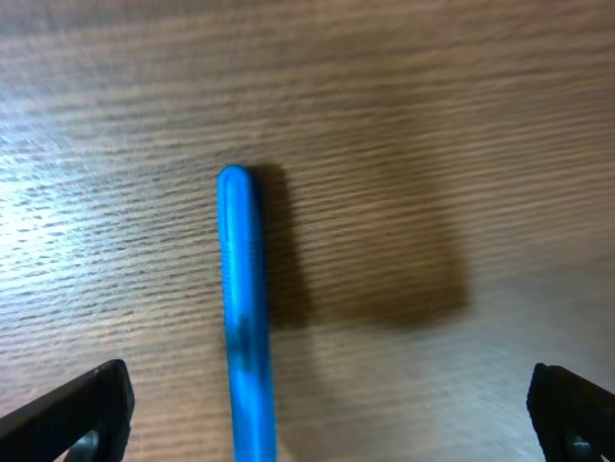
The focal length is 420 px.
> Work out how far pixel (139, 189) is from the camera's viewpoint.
Approximately 0.120 m.
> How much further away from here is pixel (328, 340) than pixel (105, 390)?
Approximately 0.035 m.
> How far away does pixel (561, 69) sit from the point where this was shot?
Approximately 0.107 m.
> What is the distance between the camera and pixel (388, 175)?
Approximately 0.114 m.
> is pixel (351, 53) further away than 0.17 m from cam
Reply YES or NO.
NO.
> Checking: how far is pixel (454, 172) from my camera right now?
Approximately 0.113 m.
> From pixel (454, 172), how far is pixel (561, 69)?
Approximately 0.040 m.
